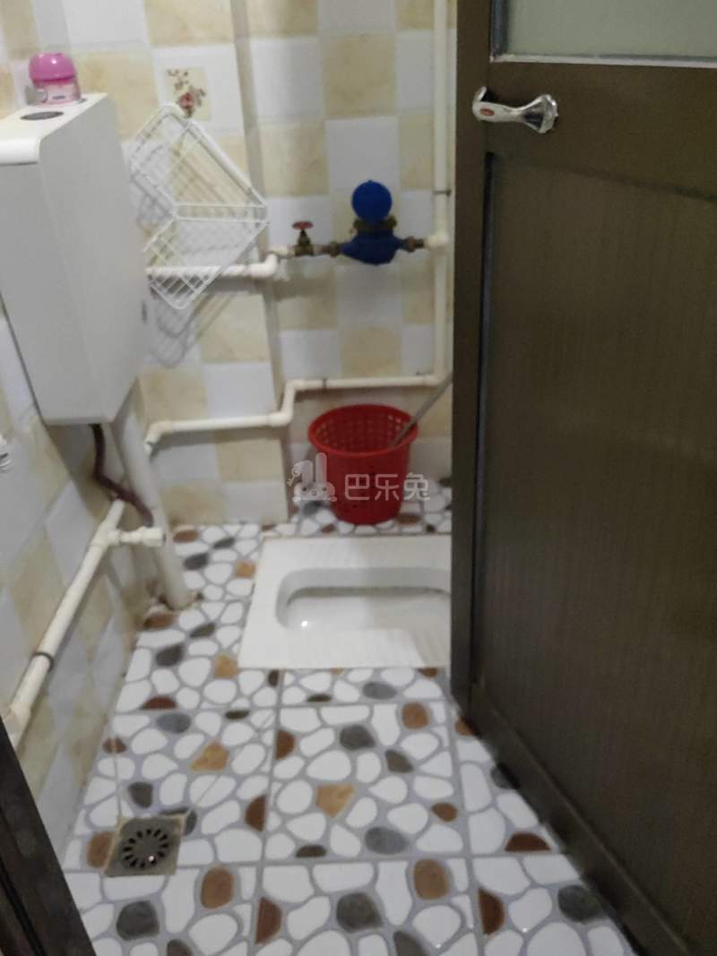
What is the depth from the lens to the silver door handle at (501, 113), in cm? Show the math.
Opposite edges: (472, 100), (558, 117)
Physical size across the line of sight ≈ 8.7 cm
Size in the image = √((558 − 472)² + (117 − 100)²) = 88 px
Focal length ≈ 750 px
Distance = focal length × physical size / size in the image = 750 × 8.7 / 88 = 74.1 cm
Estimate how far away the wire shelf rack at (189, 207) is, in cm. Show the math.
Opposite edges: (134, 137), (244, 258)
Physical size across the line of sight ≈ 30.6 cm
Size in the image = √((244 − 134)² + (258 − 137)²) = 164 px
Distance = focal length × physical size / size in the image = 750 × 30.6 / 164 = 139.9 cm
